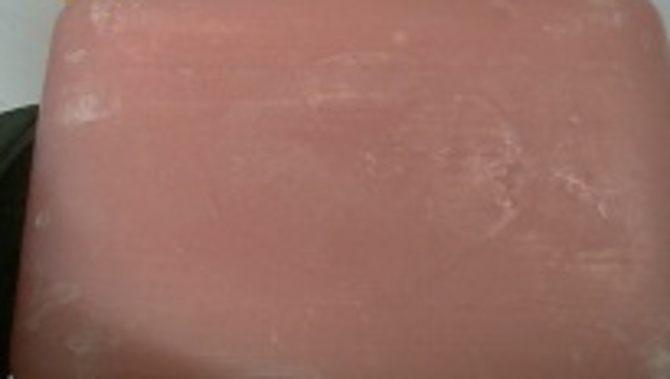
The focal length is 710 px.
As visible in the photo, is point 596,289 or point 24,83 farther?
point 24,83

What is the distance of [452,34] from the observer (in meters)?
0.078

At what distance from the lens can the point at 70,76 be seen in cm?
7.7

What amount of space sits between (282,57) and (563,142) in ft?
0.102

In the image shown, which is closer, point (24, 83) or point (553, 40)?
point (553, 40)

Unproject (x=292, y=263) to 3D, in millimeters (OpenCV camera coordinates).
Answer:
(-4, 7, 72)

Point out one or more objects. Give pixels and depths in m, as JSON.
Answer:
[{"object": "soap", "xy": [367, 200], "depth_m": 0.073}]

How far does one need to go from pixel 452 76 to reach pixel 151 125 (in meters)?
0.033

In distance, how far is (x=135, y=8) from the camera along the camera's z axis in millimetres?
79

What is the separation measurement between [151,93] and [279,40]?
15mm

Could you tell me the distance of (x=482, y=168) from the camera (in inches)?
2.93

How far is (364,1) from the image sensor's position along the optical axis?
0.260 feet

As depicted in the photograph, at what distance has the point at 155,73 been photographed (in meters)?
0.077

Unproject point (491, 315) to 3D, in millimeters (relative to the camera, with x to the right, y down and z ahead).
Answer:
(15, 12, 71)

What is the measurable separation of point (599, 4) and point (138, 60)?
5.2 cm

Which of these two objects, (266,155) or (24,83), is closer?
(266,155)

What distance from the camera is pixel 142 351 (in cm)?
7.0

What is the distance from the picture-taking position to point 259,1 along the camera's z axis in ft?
0.260
